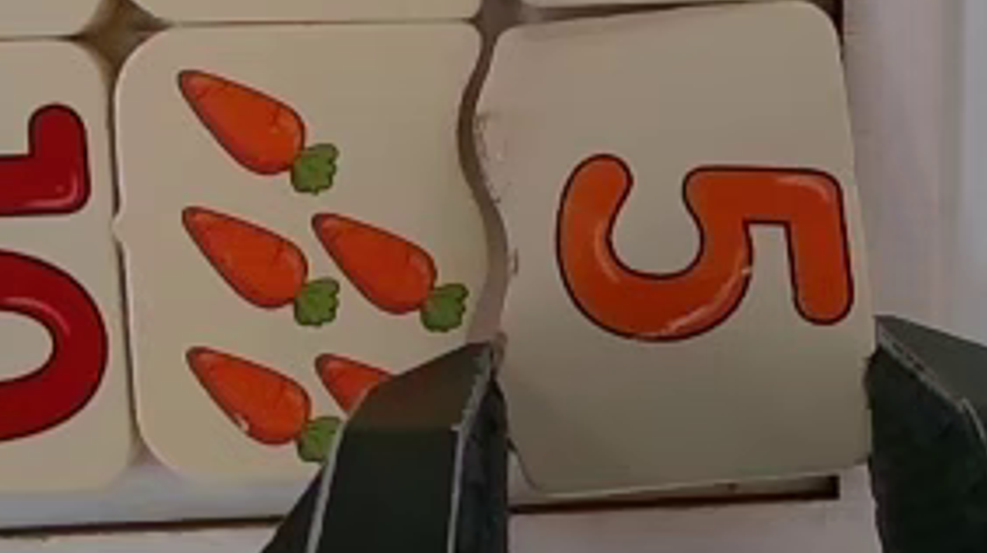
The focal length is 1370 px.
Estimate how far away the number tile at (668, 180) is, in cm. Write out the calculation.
Physical span: about 3.5 cm
Edges: (651, 15), (701, 485)
Span in pixels = sqrt((701 - 651)^2 + (485 - 15)^2) = 473 px
Depth = focal length * physical span / span in pixels = 1370 * 3.5 / 473 = 10.1 cm
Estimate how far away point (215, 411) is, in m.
0.107
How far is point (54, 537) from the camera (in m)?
0.111
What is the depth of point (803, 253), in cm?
9.9
